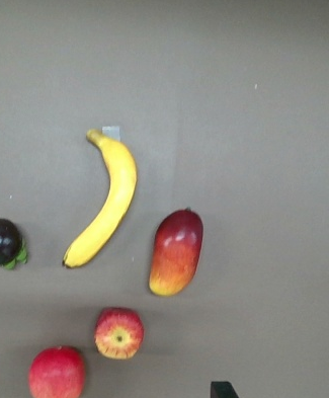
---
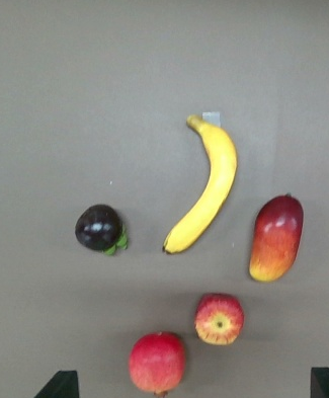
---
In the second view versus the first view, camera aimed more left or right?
Left

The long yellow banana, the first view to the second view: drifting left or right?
Right

